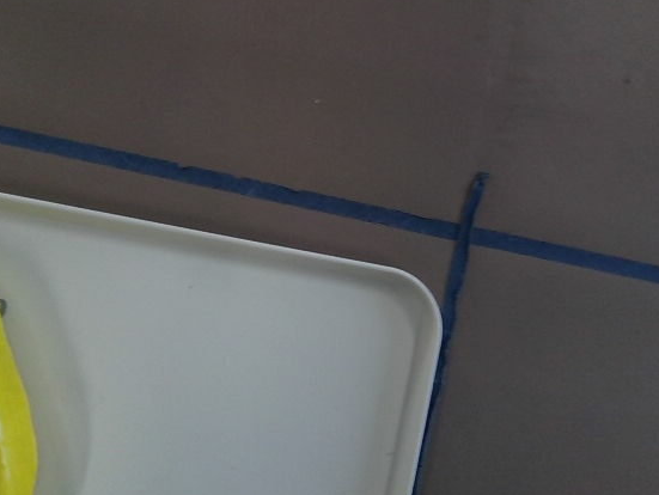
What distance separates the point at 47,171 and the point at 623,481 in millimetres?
359

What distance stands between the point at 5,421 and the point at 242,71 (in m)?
0.21

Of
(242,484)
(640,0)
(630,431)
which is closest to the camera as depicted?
(242,484)

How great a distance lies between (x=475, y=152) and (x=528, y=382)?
132 millimetres

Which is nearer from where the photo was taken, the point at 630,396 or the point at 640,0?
the point at 630,396

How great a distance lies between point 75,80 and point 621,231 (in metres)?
0.32

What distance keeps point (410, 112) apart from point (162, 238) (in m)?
0.15

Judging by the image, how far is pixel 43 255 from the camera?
0.29 metres

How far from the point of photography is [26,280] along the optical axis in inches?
11.42

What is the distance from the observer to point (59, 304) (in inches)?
11.42

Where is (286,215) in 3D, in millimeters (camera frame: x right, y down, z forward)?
(-24, -17, 306)

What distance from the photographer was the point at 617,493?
0.31 m

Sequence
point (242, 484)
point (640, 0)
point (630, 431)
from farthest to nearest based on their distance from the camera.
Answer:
point (640, 0)
point (630, 431)
point (242, 484)

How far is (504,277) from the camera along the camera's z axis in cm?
31.3

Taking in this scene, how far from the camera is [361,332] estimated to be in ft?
0.99

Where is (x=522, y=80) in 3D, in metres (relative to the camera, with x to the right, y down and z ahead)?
(0.111, -0.096, 0.325)

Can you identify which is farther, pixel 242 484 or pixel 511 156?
pixel 511 156

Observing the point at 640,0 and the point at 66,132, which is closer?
the point at 66,132

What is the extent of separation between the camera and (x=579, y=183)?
322mm

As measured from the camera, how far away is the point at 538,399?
0.31m

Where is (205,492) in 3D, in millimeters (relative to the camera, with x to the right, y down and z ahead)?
(-65, 128, 288)

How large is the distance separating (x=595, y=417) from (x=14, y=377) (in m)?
0.30

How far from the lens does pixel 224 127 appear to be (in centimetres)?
30.8
